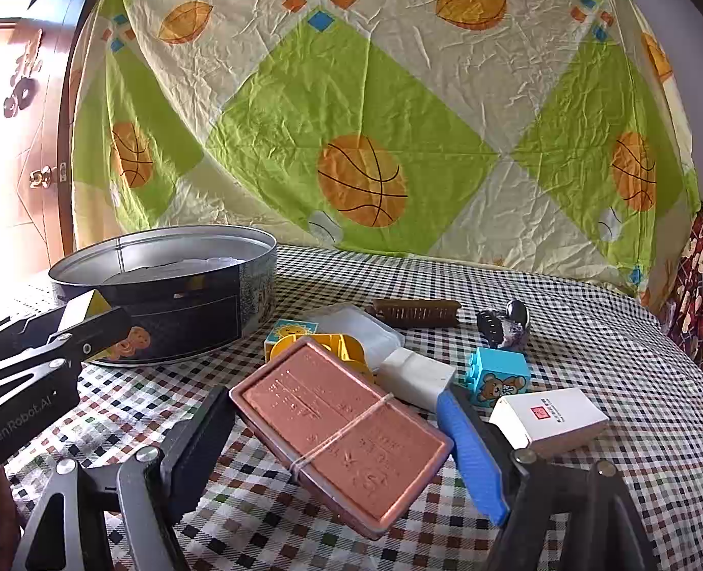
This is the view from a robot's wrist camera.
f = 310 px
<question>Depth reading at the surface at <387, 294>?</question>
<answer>approx. 391mm</answer>
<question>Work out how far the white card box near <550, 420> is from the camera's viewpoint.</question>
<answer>approx. 146mm</answer>
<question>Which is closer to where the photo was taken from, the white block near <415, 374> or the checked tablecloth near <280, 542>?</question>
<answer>the checked tablecloth</answer>
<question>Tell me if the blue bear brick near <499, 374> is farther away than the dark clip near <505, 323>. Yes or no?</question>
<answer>no</answer>
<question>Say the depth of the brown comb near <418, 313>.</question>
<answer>approx. 304mm</answer>
